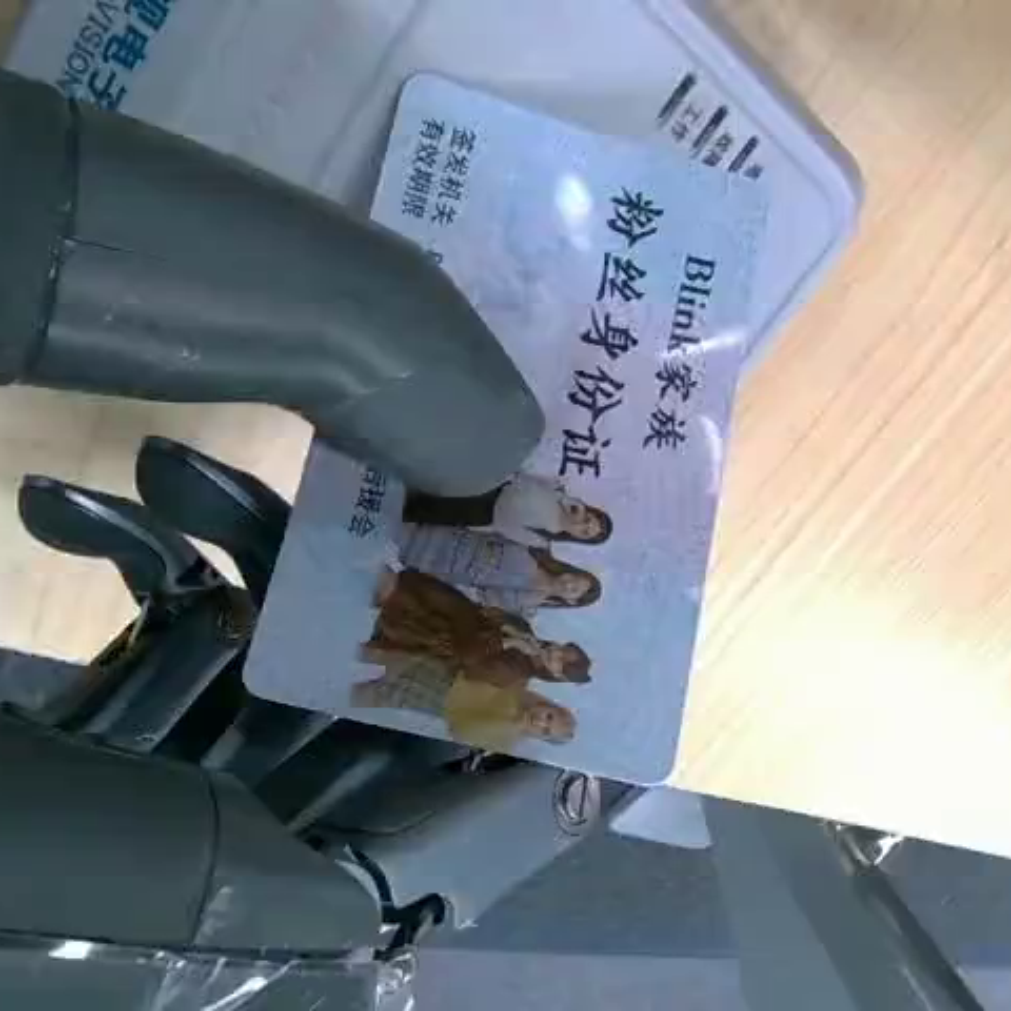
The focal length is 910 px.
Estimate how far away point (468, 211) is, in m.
0.129
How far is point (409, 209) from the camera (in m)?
0.128
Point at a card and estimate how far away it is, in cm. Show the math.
Pixel: (479, 620)
Edge pixels: (454, 738), (604, 137)
Size in the image = sqrt((604 - 454)**2 + (738 - 137)**2) = 619 px
Real size ~ 8.9 cm
Distance = focal length * real size / size in the image = 910 * 8.9 / 619 = 13.1 cm
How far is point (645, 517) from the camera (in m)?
0.125
